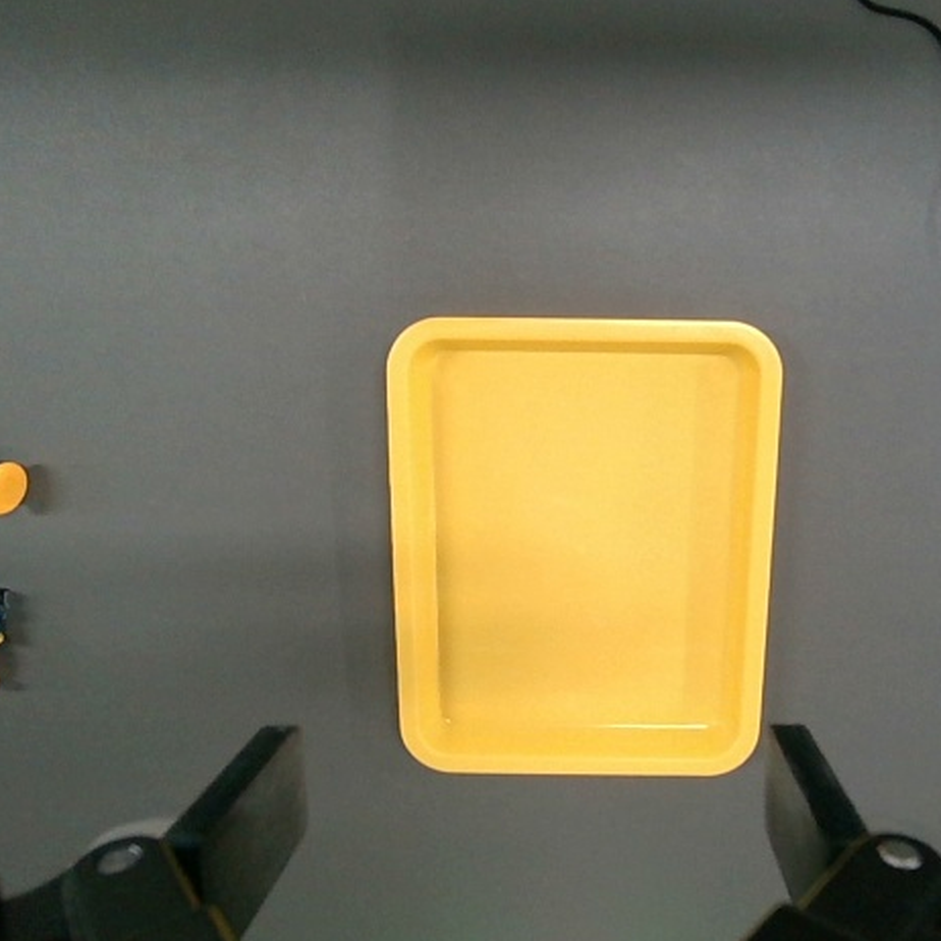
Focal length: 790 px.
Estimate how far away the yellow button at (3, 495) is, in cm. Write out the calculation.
Real size ≈ 3.7 cm
Opposite edges: (3, 463), (3, 514)
Apparent size = 514 - 463 = 51 px
Distance from the camera = focal length * real size / apparent size = 790 * 3.7 / 51 = 57.3 cm
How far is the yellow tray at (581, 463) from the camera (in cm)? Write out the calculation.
Real size ≈ 33.1 cm
Opposite edges: (584, 320), (584, 772)
Apparent size = 772 - 320 = 452 px
Distance from the camera = focal length * real size / apparent size = 790 * 33.1 / 452 = 57.9 cm
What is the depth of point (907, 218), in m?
0.528
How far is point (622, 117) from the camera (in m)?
0.519
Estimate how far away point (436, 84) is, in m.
0.517
